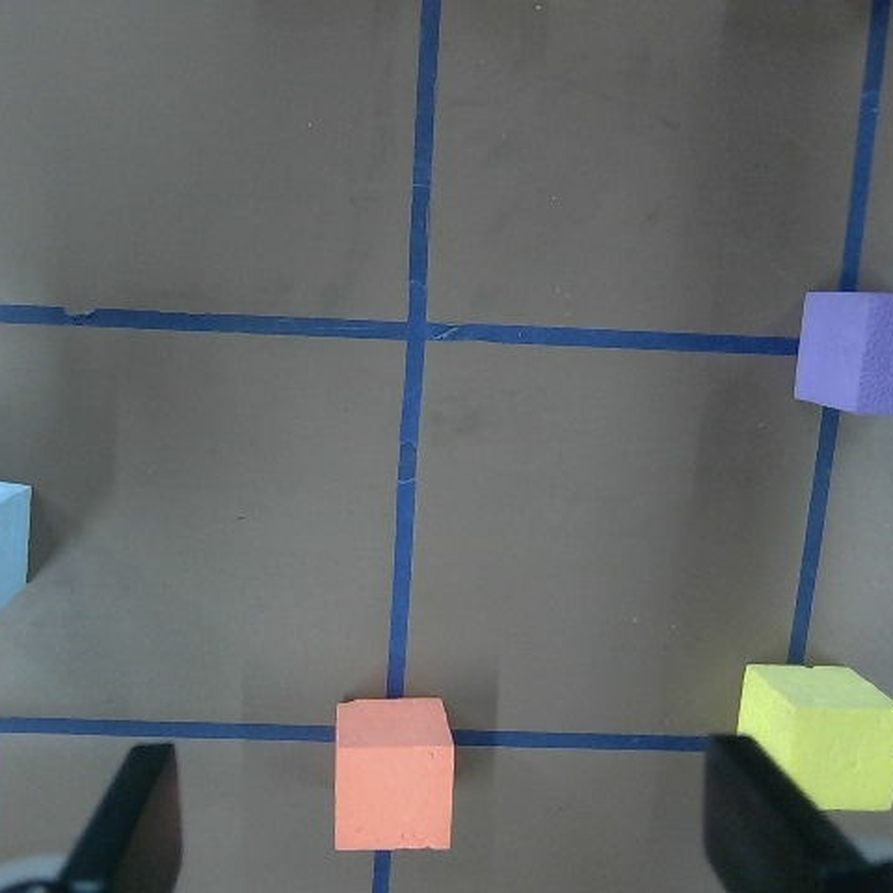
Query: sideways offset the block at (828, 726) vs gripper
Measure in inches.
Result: Close to 9.0 inches right.
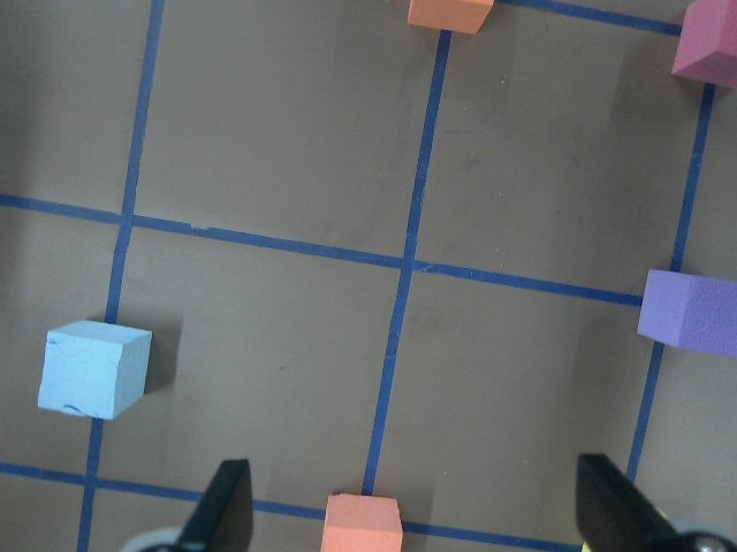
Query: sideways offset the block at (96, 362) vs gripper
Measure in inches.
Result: Close to 8.8 inches left.
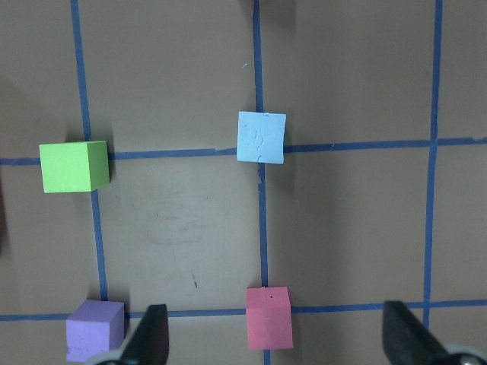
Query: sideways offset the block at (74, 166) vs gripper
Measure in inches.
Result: Close to 9.1 inches left.
